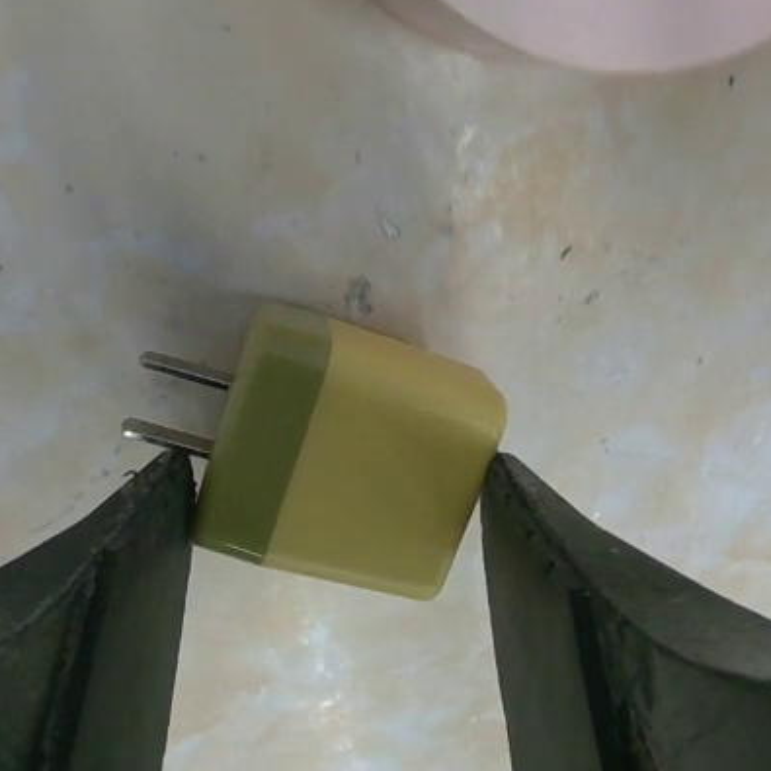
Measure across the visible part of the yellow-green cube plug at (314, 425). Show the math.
Physical span ~ 4.3 cm
Edges: (270, 566), (348, 323)
Apparent span = sqrt((348 - 270)**2 + (566 - 323)**2) = 255 px
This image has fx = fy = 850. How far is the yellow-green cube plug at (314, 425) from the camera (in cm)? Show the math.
Depth = focal length * physical span / apparent span = 850 * 4.3 / 255 = 14.3 cm
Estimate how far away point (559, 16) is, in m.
0.119
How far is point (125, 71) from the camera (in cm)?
13.6
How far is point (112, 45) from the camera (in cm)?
13.4
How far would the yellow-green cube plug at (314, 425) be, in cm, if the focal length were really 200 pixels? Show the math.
Depth = focal length * physical span / apparent span = 200 * 4.3 / 255 = 3.4 cm
